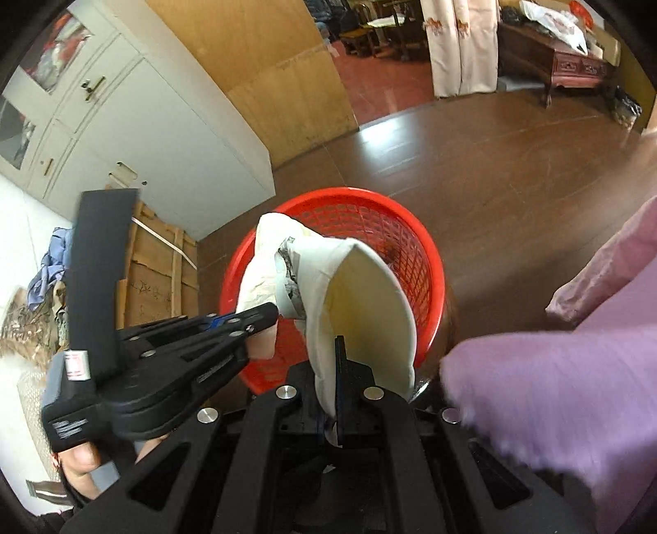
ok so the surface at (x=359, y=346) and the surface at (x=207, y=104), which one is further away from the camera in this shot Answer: the surface at (x=207, y=104)
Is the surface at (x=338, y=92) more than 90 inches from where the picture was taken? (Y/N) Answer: N
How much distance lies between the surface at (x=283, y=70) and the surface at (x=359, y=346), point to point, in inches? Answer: 48.6 inches
